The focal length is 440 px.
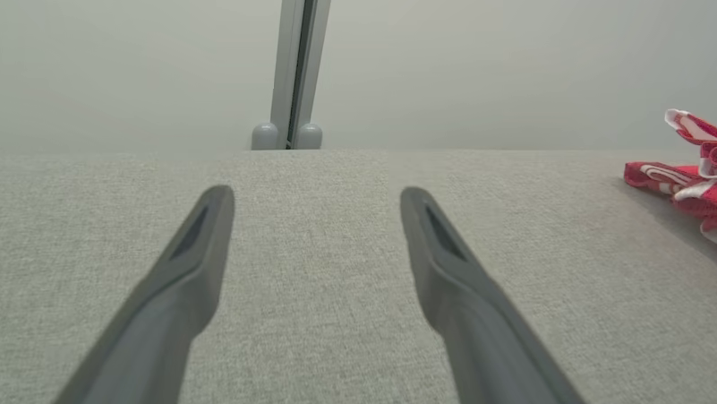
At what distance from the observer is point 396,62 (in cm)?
68.2

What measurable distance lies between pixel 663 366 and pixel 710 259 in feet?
0.448

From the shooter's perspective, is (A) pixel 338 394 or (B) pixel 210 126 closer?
(A) pixel 338 394

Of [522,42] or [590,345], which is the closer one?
[590,345]

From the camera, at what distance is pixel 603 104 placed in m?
0.851

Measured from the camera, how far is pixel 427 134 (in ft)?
2.586

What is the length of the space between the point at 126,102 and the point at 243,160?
0.359 metres

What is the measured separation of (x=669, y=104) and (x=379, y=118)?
1.998 feet

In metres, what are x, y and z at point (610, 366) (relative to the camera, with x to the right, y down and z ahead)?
(0.124, 0.081, 0.231)

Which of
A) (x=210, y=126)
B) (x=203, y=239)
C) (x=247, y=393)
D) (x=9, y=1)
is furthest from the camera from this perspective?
(x=210, y=126)

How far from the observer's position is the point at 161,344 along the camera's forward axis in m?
0.067

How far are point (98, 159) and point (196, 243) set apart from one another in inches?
11.55

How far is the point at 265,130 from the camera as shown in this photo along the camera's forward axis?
0.683 metres

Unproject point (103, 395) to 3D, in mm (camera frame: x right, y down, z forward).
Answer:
(-34, 26, 58)

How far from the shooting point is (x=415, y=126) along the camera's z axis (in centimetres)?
76.9

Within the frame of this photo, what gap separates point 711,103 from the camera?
3.068ft

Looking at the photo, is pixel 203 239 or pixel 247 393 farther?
pixel 247 393

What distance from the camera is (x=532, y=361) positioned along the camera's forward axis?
67 millimetres

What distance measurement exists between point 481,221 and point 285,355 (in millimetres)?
175

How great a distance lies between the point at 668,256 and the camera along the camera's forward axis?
321 mm

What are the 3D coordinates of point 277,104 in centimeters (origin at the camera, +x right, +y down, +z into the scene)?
(-12.5, -15.3, 67.0)

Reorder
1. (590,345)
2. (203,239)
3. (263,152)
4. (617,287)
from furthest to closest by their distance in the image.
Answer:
1. (263,152)
2. (617,287)
3. (590,345)
4. (203,239)

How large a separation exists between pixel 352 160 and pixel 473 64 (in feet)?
1.437
